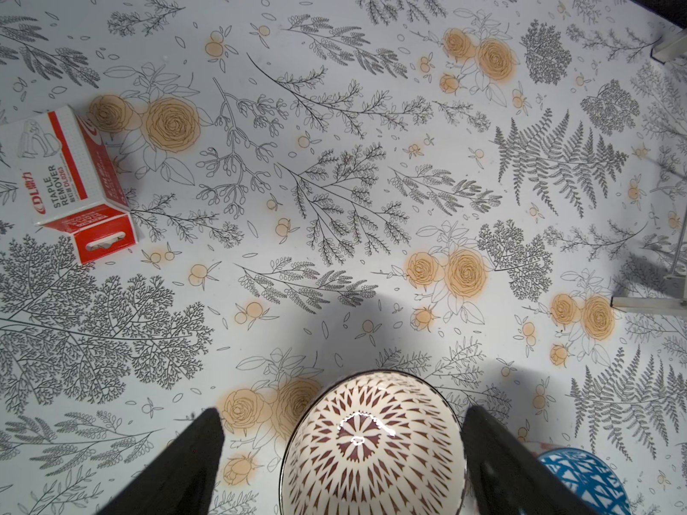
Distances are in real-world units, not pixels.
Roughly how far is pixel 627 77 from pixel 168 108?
452 mm

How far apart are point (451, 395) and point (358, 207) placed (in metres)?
0.167

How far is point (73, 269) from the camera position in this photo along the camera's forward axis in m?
0.194

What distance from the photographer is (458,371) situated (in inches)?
9.80

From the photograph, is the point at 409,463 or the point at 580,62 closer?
the point at 409,463

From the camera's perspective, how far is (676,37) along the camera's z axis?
11.99 inches

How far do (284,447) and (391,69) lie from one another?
11.90 inches

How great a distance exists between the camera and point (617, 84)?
1.011 feet

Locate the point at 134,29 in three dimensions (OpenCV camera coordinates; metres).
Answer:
(-0.155, -0.159, 0.211)

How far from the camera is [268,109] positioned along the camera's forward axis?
22.9 cm

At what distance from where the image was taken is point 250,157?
0.734 ft

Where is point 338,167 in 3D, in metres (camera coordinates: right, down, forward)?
(-0.004, -0.069, 0.238)

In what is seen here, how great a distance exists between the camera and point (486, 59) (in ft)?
0.903

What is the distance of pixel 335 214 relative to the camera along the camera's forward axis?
0.772 ft

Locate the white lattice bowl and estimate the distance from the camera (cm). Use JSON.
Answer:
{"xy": [369, 445], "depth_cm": 21.5}

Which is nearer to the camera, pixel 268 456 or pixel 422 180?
pixel 268 456

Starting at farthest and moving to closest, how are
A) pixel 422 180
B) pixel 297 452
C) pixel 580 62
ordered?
pixel 580 62 → pixel 422 180 → pixel 297 452

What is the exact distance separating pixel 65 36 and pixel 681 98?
0.588 m
